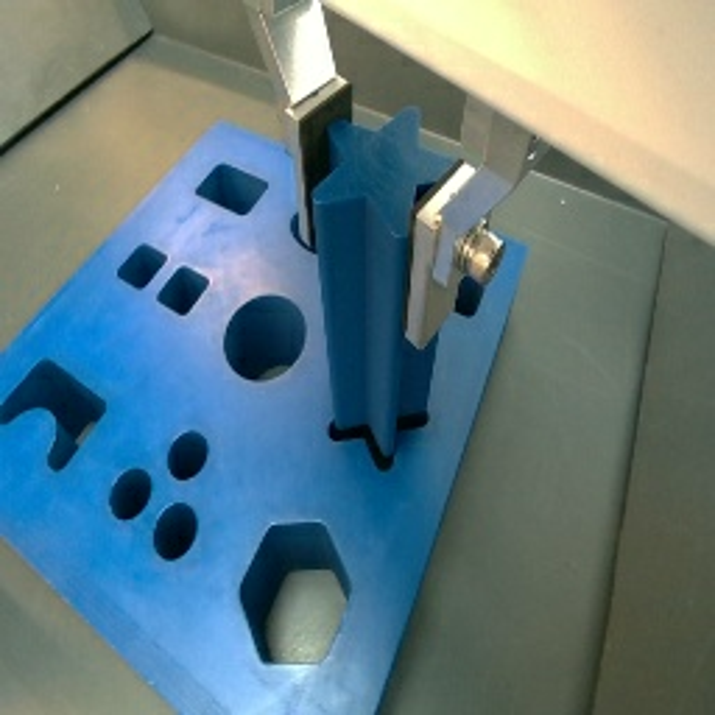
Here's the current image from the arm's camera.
- Is the spot at <540, 305> at a shallower depth than the spot at <110, 526>?
- No.
- please estimate depth for the spot at <657, 236>
- Roughly 32.2 cm.
- How do the spot at <333, 93> and the spot at <149, 32> compare, which is closer to the camera?
- The spot at <333, 93>.
